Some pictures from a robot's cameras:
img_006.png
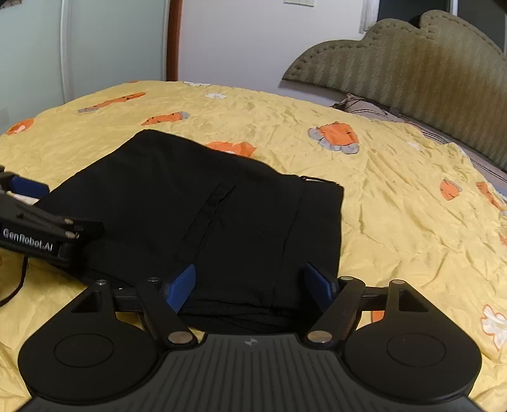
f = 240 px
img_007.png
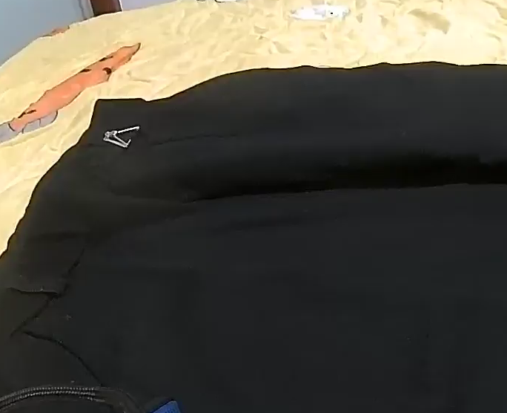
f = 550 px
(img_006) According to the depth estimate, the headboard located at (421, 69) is 84.8 cm from the camera.
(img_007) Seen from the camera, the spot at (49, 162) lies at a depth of 41.4 cm.
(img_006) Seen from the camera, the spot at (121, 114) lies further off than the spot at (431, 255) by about 22.1 cm.
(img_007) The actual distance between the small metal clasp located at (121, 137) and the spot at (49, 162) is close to 6.5 cm.
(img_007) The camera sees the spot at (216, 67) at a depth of 50.4 cm.
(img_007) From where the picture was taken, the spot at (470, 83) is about 32.9 cm away.
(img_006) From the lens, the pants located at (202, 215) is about 18.3 cm away.
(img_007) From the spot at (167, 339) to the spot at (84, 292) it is 6.6 cm.
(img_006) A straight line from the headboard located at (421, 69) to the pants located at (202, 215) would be 138.6 cm long.
